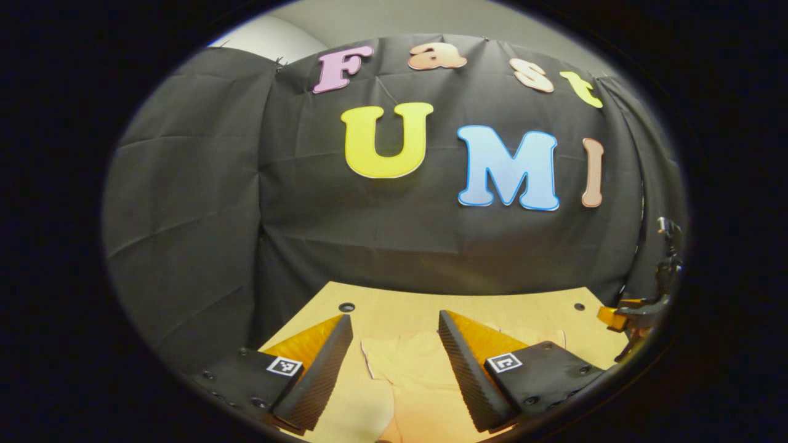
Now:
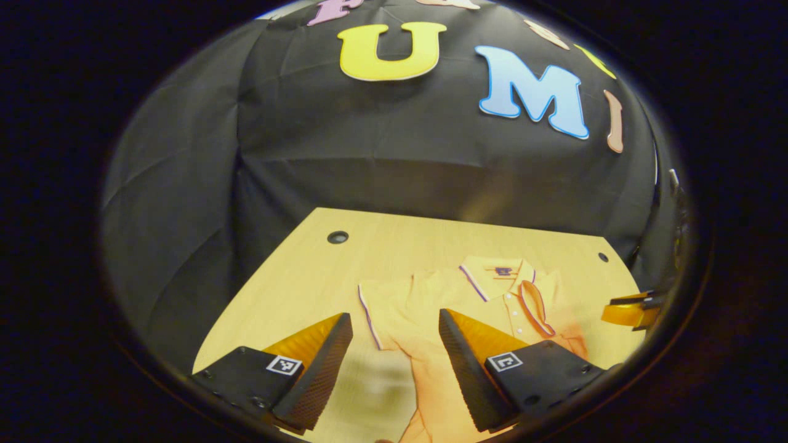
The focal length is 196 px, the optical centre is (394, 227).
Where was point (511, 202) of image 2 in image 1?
[486, 276]
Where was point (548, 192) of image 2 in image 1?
[521, 262]
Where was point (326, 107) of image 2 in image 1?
[337, 201]
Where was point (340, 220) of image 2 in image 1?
[348, 293]
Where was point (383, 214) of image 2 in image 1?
[383, 288]
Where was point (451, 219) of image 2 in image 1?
[438, 294]
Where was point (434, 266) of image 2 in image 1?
[417, 331]
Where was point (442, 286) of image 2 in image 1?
[422, 343]
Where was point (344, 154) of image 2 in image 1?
[352, 241]
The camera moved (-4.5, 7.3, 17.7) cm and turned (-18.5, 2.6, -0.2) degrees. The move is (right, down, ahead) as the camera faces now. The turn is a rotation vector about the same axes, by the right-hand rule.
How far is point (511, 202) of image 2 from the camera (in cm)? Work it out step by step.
In image 1: (486, 276)
Lens distortion: too large to triangulate
Depth by eye ≈ 51.9 cm
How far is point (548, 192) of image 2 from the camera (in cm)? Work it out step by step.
In image 1: (521, 262)
Lens distortion: too large to triangulate
Depth by eye ≈ 47.7 cm
